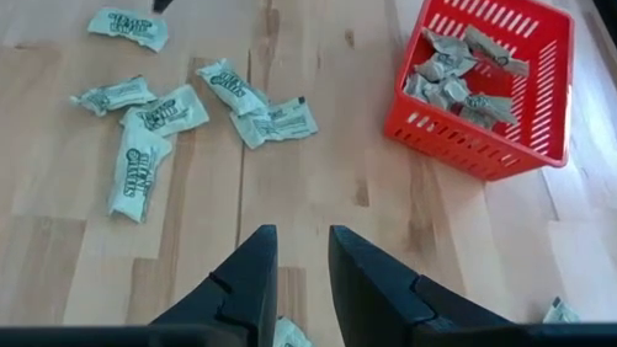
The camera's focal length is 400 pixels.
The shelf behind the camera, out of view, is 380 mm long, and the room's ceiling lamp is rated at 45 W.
Find the distance between the bin at x=548, y=84 and the camera. Use centimeters. Return JSON.
=> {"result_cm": 30.5}
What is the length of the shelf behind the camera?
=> 380 mm
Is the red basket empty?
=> No, it holds some packets.
Please tell me the depth of the surface at x=100, y=4 as seen from the camera. Use centimeters. Return JSON.
=> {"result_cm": 29.7}
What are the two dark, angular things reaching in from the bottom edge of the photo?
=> Gripper fingers
What's the camera depth reading for the surface at x=171, y=124 (centimeters)? Return JSON.
=> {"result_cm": 25.9}
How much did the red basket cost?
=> The photo can't show what the basket cost.
